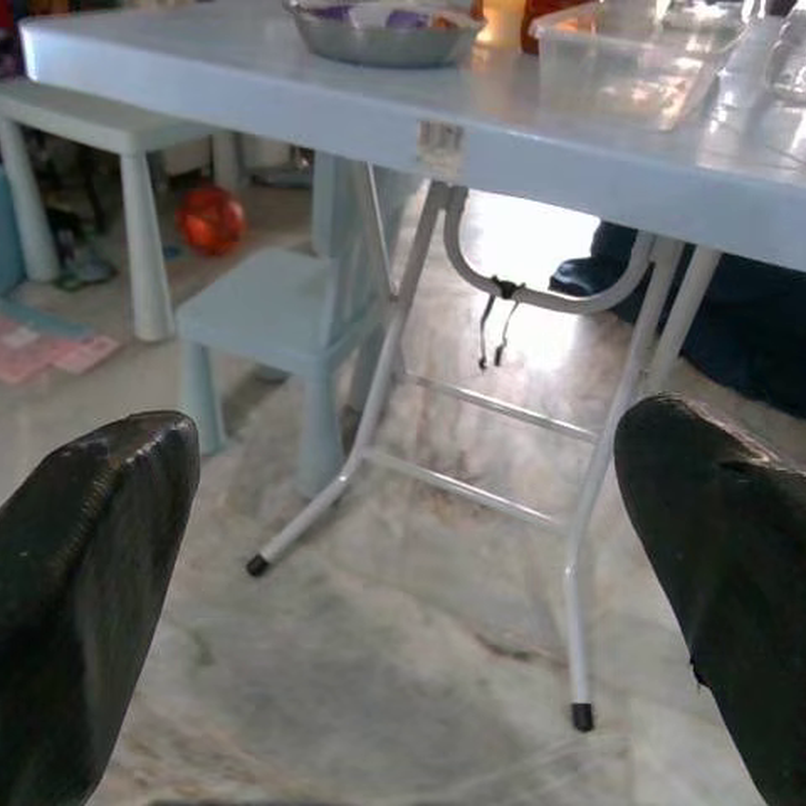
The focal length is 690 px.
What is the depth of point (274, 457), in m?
1.233
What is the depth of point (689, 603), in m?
0.083
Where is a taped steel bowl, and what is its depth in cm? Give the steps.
Pixel: (380, 34)
Edge pixels: (298, 29), (474, 37)
Apparent span = √((474 − 298)² + (37 − 29)²) = 176 px
Physical span ≈ 13.6 cm
Distance = focal length × physical span ÷ apparent span = 690 × 13.6 ÷ 176 = 53.3 cm
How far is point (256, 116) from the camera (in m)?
0.493
